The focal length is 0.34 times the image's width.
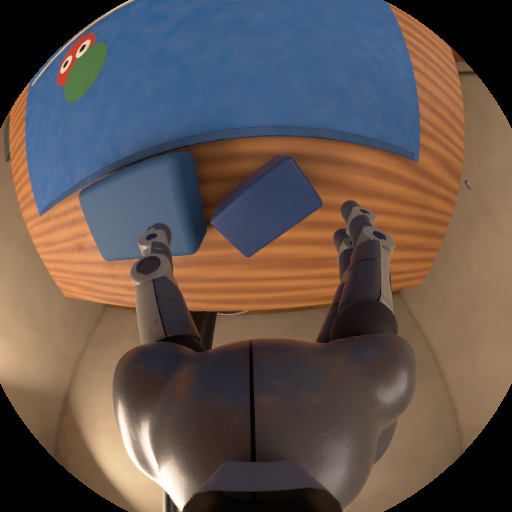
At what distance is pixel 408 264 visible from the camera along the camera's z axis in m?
0.442

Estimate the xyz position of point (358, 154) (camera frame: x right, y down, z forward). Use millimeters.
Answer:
(211, -209, 268)

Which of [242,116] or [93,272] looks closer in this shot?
[242,116]

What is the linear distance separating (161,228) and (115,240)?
0.226 meters

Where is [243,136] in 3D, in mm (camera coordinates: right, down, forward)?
(-22, -207, 248)

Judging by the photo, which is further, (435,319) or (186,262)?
(435,319)

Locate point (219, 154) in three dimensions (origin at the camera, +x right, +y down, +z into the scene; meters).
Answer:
(-0.068, -0.188, 0.277)

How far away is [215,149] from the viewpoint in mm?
271

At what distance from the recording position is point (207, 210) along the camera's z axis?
1.118 feet

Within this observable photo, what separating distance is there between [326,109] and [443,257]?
190.1 cm

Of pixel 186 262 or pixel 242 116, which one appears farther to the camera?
pixel 186 262

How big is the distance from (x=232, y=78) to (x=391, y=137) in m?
0.340

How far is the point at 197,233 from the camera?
11.28 inches

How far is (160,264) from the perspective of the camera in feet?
0.315

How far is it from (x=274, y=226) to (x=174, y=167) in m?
0.170

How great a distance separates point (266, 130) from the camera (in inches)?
9.54

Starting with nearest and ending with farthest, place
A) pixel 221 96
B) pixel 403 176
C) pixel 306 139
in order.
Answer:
pixel 221 96 < pixel 306 139 < pixel 403 176

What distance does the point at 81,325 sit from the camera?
4.060 feet

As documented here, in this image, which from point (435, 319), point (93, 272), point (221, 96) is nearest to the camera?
point (221, 96)

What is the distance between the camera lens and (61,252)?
15.02 inches

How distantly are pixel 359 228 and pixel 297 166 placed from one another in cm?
14.1

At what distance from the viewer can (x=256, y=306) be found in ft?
1.698

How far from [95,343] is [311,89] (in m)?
2.731
